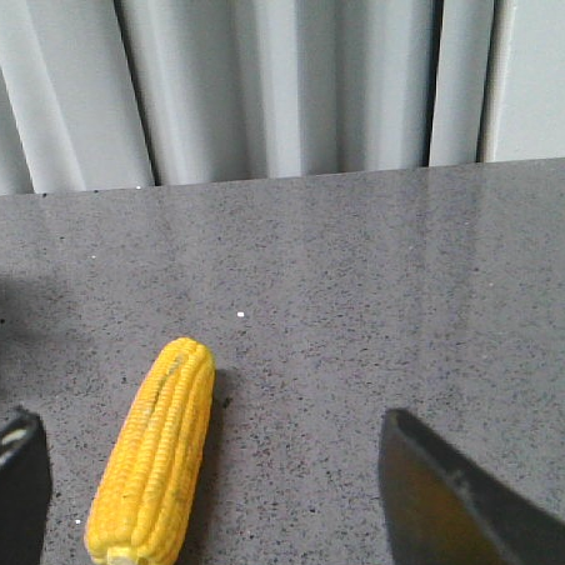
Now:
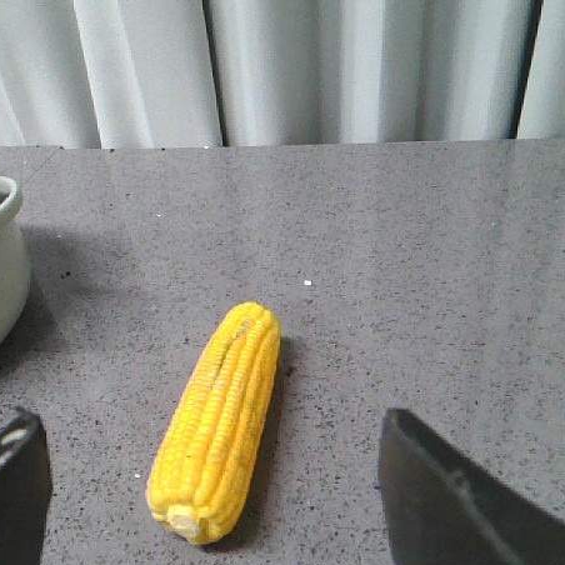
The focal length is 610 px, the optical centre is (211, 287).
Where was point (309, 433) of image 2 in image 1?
[246, 462]
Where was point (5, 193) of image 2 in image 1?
out of view
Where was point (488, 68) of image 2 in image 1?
[397, 102]
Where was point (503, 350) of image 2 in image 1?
[424, 367]
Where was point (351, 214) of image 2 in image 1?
[280, 245]
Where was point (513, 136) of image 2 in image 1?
[425, 164]
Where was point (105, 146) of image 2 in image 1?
[38, 191]
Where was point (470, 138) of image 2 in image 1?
[386, 167]
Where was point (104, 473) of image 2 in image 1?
hidden
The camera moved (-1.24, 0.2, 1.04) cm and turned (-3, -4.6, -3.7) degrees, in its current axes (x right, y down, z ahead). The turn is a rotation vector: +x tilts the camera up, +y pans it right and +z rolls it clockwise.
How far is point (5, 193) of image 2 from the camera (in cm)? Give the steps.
Match in image 1: out of view, so can't triangulate
Depth ≈ 40.8 cm
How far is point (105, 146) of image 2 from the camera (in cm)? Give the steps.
Match in image 1: (38, 191)
Lens distortion: small
Without the rotation = (38, 191) rotated by (3, 4.6, 3.7) degrees = (96, 151)
Disparity in x = 96 - 105 = -9 px, too small to triangulate
Depth ≈ 74.9 cm
